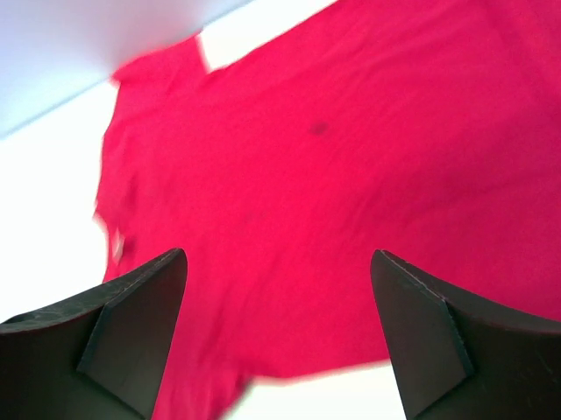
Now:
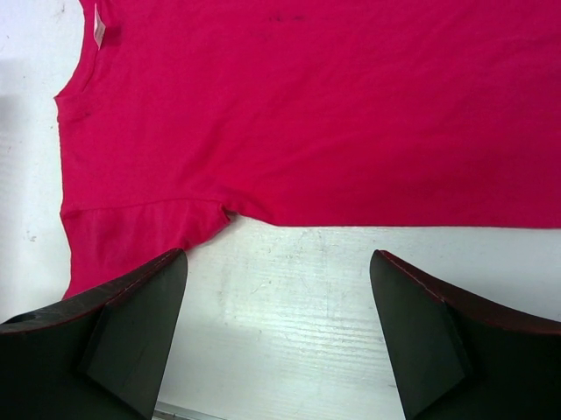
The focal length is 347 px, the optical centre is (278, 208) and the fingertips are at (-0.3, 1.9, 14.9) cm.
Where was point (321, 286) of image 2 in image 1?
out of view
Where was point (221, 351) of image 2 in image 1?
out of view
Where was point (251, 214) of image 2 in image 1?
[260, 374]
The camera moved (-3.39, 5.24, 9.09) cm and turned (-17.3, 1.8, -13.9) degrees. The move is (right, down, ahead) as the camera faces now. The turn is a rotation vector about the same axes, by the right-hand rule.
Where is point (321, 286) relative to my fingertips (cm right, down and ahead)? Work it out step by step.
Same point in image 1: out of view, so can't triangulate
Depth ≈ 27.5 cm
Right of the camera = (x - centre x) * depth / focal length = (321 - 278) * 27.5 / 347 = 3.4 cm
Down from the camera = (y - centre y) * depth / focal length = (286 - 208) * 27.5 / 347 = 6.2 cm
Offset = (right, down, depth) - fingertips = (3.4, 6.2, 27.5) - (-0.3, 1.9, 14.9) = (3.7, 4.3, 12.6) cm
Between the fingers? no
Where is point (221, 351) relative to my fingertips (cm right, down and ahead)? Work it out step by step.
Same point in image 1: out of view, so can't triangulate
Depth ≈ 29.9 cm
Right of the camera = (x - centre x) * depth / focal length = (221 - 278) * 29.9 / 347 = -4.9 cm
Down from the camera = (y - centre y) * depth / focal length = (351 - 208) * 29.9 / 347 = 12.3 cm
Offset = (right, down, depth) - fingertips = (-4.9, 12.3, 29.9) - (-0.3, 1.9, 14.9) = (-4.6, 10.4, 15.0) cm
Between the fingers? no
